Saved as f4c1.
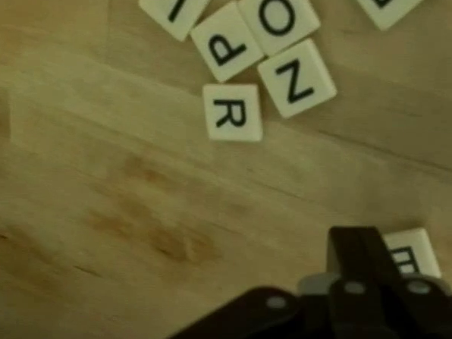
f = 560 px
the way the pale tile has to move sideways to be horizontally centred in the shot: left.
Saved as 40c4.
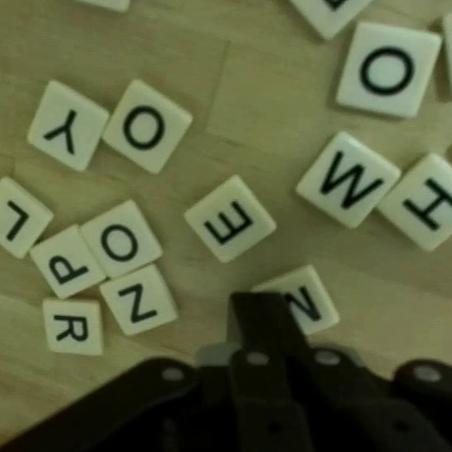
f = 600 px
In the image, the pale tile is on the right.
